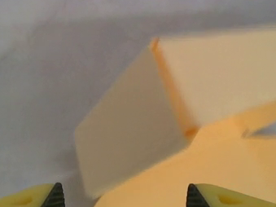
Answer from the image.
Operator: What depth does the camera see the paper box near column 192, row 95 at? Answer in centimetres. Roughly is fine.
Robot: It's roughly 13 cm from the lens.
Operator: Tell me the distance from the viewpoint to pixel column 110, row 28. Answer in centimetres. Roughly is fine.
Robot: 28 cm from the camera.
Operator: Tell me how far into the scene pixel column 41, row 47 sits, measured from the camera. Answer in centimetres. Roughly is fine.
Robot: It's roughly 25 cm from the lens.
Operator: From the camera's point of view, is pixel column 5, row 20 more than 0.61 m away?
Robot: No.
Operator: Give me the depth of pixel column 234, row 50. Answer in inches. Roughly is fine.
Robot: About 6 in.
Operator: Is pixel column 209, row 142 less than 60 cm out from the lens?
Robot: Yes.
